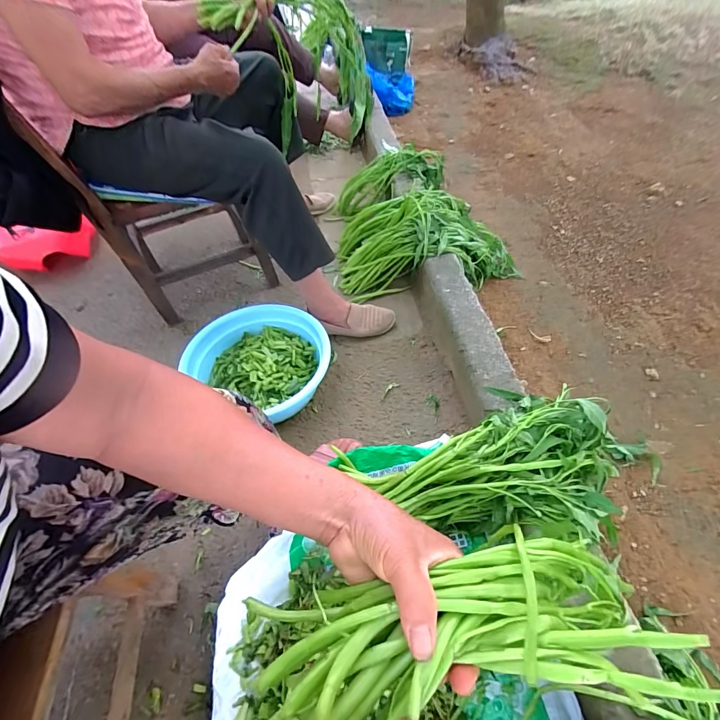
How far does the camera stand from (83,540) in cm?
33.7

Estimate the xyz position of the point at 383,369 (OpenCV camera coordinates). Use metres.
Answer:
(0.062, 0.027, 0.919)

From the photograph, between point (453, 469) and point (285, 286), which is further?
point (285, 286)

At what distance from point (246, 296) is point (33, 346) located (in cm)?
93.6

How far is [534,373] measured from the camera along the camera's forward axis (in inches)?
33.16

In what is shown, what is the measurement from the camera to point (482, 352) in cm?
75.4

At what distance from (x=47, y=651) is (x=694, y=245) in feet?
5.382

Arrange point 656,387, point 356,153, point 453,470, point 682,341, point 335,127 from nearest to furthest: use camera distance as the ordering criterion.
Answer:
point 453,470, point 656,387, point 682,341, point 335,127, point 356,153

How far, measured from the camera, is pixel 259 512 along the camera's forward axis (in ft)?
0.913

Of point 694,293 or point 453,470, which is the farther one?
point 694,293

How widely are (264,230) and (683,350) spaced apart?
99.3cm

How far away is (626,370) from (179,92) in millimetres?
1075

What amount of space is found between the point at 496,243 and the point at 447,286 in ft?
1.098

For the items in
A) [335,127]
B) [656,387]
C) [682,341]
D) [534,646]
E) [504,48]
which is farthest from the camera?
[504,48]

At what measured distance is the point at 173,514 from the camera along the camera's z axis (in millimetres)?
358

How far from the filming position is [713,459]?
2.163 feet

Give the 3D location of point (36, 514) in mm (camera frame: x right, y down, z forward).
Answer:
(-260, 127, 322)

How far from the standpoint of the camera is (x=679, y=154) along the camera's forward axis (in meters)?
1.446

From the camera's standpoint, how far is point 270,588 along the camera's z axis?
2.031 feet

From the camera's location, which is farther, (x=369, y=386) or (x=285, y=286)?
(x=285, y=286)

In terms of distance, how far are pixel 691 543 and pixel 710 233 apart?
1.054 metres

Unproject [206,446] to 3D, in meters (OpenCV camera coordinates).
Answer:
(-0.109, 0.064, 0.280)

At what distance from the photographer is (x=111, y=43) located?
69.8 centimetres
